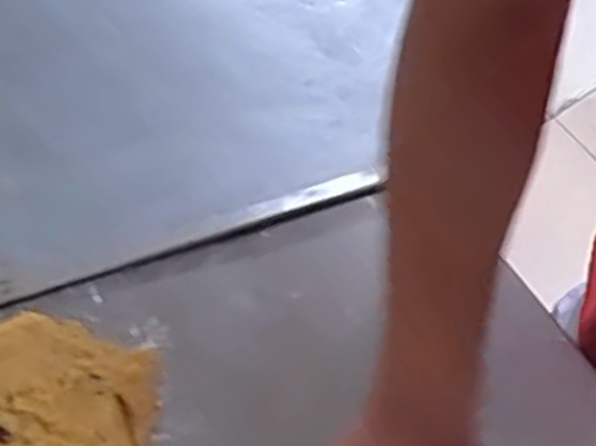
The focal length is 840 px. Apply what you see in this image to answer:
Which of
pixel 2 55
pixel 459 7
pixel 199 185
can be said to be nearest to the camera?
pixel 459 7

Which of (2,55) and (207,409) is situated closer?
(207,409)

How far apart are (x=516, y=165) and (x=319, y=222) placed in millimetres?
217

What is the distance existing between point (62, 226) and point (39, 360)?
111mm

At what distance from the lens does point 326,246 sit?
2.032 ft

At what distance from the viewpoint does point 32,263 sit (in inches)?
24.93

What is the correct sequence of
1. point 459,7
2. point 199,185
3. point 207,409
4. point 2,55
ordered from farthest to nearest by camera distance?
point 2,55 > point 199,185 > point 207,409 > point 459,7

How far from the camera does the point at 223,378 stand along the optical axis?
590mm

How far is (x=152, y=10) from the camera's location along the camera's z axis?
718 millimetres

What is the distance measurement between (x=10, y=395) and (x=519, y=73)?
369mm

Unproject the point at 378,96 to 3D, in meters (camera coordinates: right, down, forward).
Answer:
(0.064, -0.101, 0.662)

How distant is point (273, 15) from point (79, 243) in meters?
0.245

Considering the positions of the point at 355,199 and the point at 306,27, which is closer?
the point at 355,199

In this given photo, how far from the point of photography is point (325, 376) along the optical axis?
1.899ft

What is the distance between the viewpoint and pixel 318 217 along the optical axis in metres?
0.627

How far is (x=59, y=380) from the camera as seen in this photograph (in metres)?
0.560

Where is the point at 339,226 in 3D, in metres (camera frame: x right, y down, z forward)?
(0.031, 0.002, 0.623)

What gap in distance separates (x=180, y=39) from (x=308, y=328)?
0.274 m

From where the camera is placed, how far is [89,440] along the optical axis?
0.539m

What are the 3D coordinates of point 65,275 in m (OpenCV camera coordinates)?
(-0.166, 0.036, 0.629)

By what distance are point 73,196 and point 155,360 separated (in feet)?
0.497

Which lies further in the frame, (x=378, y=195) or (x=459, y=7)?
(x=378, y=195)

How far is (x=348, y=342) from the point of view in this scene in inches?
23.07
